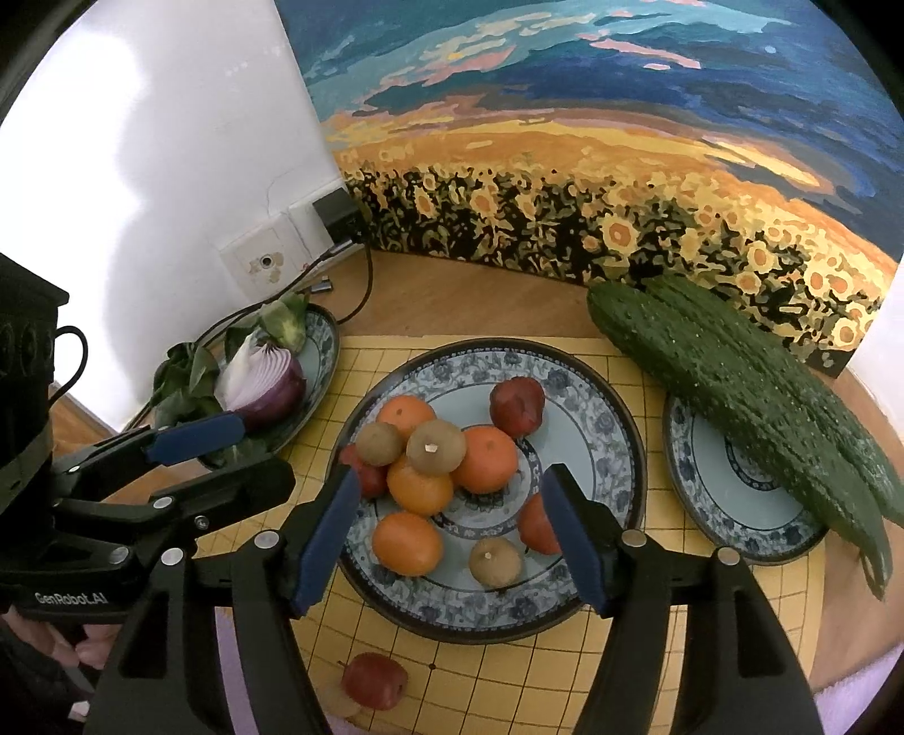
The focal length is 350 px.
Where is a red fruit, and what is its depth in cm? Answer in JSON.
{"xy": [519, 399], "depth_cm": 17.5}
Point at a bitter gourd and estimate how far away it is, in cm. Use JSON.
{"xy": [713, 376], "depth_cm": 13.3}
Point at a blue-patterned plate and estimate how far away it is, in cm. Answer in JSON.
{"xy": [588, 429], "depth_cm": 18.0}
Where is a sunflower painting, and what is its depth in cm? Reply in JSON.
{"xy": [500, 95], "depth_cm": 16.9}
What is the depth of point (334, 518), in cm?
8.8
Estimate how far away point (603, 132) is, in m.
0.156
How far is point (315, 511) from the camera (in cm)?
8.5
